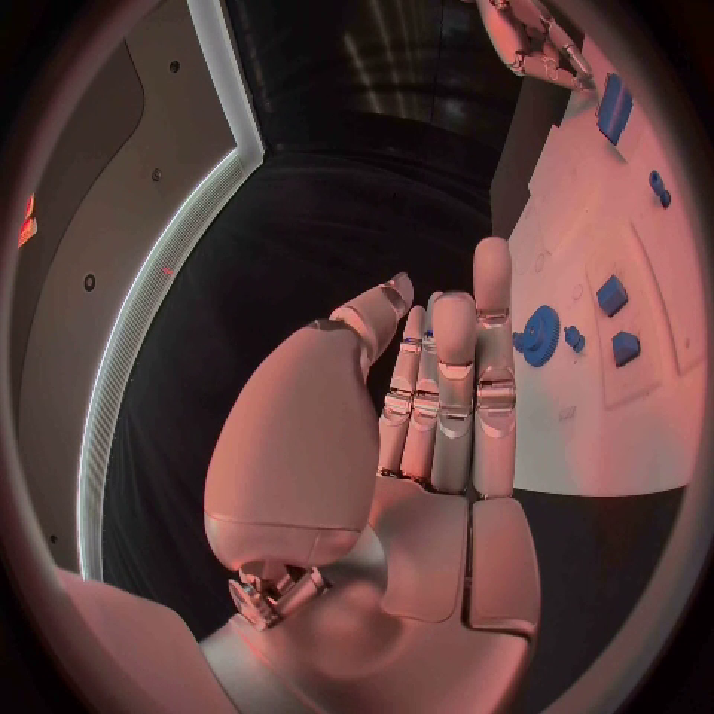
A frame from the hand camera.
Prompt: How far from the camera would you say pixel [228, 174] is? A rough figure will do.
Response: About 120cm.

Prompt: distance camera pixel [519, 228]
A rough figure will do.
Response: The camera is 27cm from pixel [519, 228].

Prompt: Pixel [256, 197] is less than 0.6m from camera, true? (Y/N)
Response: N

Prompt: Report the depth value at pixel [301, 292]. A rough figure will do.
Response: Depth: 78cm.

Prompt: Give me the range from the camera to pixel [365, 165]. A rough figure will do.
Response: Looks like 106cm.

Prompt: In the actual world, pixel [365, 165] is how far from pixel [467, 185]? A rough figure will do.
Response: I'd say 64cm.

